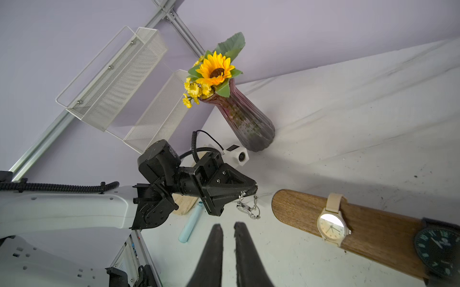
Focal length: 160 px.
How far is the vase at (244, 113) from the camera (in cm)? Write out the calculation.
Physical size ≈ 7.8 cm
Endpoints: (230, 126), (254, 105)
Apparent size = √((254 - 230)² + (126 - 105)²) = 32 px
Depth = focal length × physical size / apparent size = 160 × 7.8 / 32 = 39.0 cm
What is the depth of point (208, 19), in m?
0.594
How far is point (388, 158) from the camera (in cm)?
27.5
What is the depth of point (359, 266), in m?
0.231
